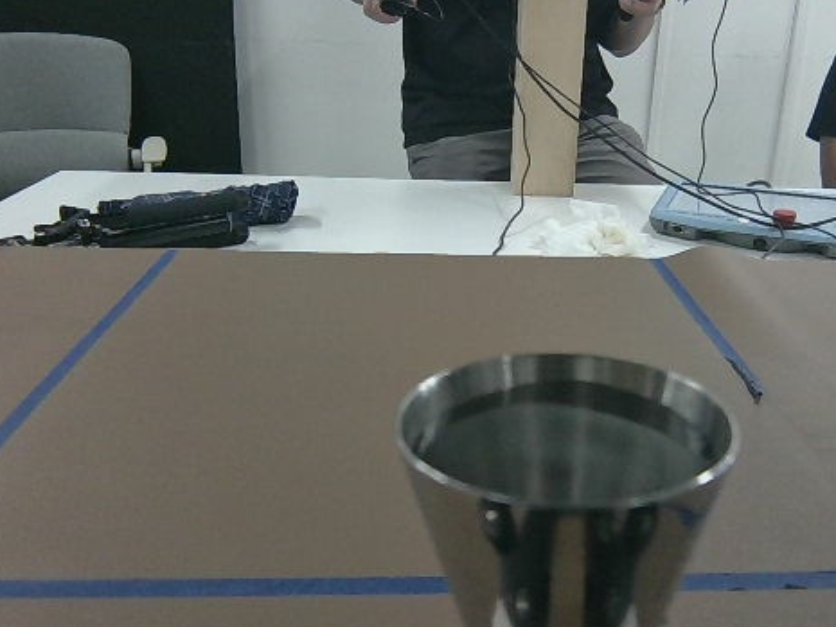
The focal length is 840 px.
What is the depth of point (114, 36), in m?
2.239
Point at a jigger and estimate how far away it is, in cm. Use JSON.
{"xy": [569, 471], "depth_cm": 18.9}
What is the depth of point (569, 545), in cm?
15.1
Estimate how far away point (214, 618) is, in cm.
30.5
